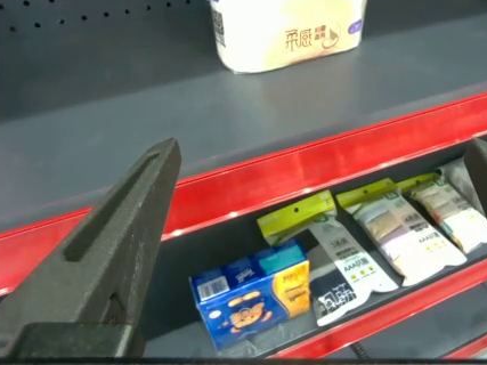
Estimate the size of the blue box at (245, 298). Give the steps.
Actual size ~ 15.8 cm
Edge pixels: (201, 315), (308, 274)
Size in pixels = sqrt((308 - 201)**2 + (315 - 274)**2) = 115 px
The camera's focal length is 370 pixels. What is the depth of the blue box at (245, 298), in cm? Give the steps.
Depth = focal length * actual size / size in pixels = 370 * 15.8 / 115 = 50.8 cm
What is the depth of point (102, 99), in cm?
34.2
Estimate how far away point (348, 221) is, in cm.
74.1
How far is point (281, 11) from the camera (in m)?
0.338
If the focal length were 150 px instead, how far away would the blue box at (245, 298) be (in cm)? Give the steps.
Depth = focal length * actual size / size in pixels = 150 * 15.8 / 115 = 20.6 cm
